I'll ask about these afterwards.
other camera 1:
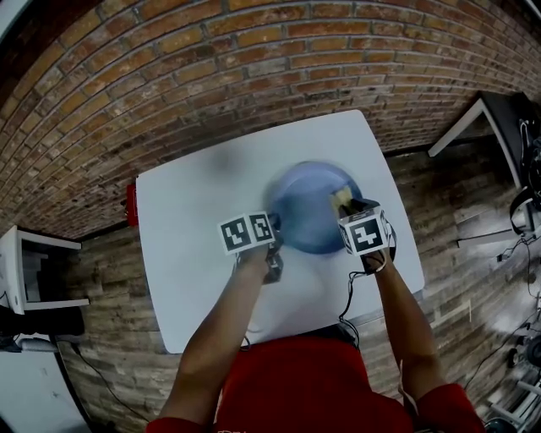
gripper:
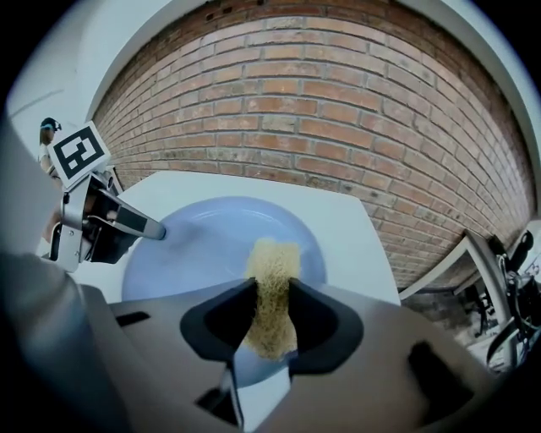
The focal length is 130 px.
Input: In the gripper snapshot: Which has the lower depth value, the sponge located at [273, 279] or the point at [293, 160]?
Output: The sponge located at [273, 279].
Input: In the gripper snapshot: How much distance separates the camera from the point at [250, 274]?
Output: 0.107 metres.
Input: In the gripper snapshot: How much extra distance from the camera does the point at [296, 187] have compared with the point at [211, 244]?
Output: 0.169 metres.
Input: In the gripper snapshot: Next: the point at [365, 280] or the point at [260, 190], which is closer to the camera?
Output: The point at [365, 280].
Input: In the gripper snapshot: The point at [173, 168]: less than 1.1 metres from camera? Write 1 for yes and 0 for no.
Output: 1
